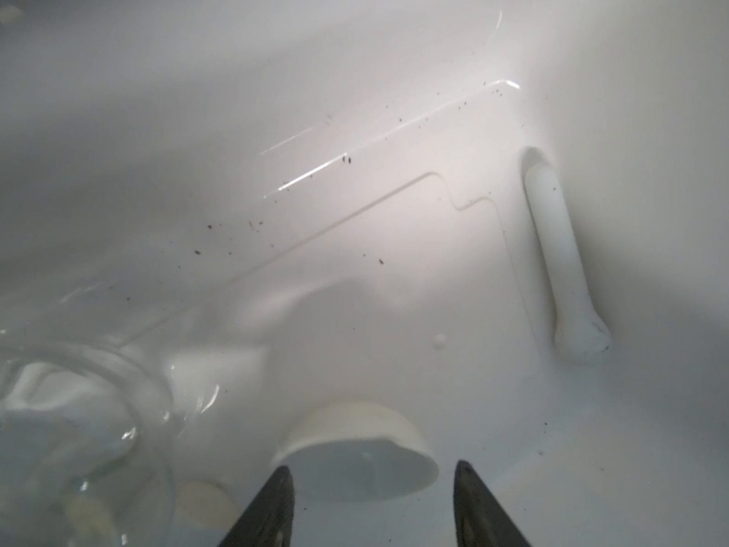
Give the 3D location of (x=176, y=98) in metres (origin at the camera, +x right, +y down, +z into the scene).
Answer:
(-0.056, -0.048, 0.097)

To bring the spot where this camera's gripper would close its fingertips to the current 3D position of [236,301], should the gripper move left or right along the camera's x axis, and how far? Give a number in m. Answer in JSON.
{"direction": "left", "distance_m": 0.050}

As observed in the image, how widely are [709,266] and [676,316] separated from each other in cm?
2.6

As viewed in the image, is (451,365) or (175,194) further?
(451,365)

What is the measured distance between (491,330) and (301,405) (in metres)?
0.099

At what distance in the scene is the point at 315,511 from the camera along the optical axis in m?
0.138

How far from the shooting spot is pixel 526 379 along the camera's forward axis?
0.537 ft

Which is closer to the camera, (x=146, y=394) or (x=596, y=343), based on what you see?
(x=146, y=394)

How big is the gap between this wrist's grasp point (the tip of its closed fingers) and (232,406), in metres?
0.064

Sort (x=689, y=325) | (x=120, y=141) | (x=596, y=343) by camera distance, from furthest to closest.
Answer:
(x=596, y=343), (x=689, y=325), (x=120, y=141)

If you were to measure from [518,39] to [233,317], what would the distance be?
149 mm

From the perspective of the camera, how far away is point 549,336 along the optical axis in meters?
0.163

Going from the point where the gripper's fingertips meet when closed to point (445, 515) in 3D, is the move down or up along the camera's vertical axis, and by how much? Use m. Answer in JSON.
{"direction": "down", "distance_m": 0.068}

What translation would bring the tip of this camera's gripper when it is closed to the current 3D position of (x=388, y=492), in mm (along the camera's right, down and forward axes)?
(12, 45, 58)

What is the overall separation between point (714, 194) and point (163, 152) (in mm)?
178

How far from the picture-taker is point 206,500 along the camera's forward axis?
119 millimetres

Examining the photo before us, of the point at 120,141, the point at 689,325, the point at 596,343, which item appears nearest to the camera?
the point at 120,141

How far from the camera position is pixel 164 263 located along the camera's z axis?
0.109 m

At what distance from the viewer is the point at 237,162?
0.356 feet

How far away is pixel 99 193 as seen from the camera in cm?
9.9

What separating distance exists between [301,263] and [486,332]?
0.097 m

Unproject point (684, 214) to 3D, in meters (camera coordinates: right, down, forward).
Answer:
(0.115, -0.020, 0.110)

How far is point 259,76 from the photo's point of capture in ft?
0.337

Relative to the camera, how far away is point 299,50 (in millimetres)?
104

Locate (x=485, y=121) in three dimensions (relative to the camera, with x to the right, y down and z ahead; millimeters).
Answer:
(51, -59, 134)

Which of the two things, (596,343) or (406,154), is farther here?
(596,343)

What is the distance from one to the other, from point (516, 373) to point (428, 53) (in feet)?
0.479
